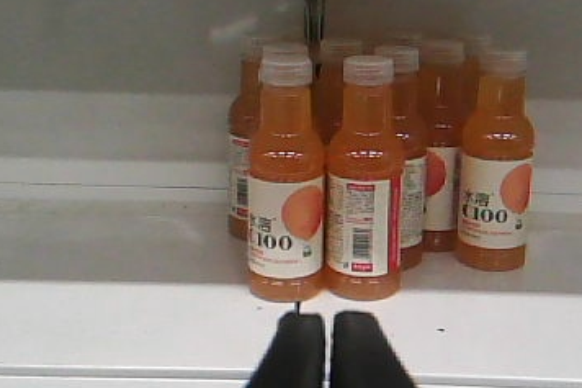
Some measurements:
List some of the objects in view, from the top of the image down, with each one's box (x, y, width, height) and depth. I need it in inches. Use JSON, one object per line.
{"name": "orange juice bottle", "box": [461, 34, 31, 86], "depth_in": 30.2}
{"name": "orange juice bottle", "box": [227, 36, 46, 205], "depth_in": 29.4}
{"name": "orange juice bottle", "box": [314, 38, 49, 106], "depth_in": 26.9}
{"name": "orange juice bottle", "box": [419, 39, 45, 213], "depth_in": 28.7}
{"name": "orange juice bottle", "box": [248, 46, 77, 257], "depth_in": 24.7}
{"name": "orange juice bottle", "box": [374, 46, 53, 224], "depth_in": 27.2}
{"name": "orange juice bottle", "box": [456, 49, 79, 221], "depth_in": 27.2}
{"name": "orange juice bottle", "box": [325, 56, 80, 245], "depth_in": 24.8}

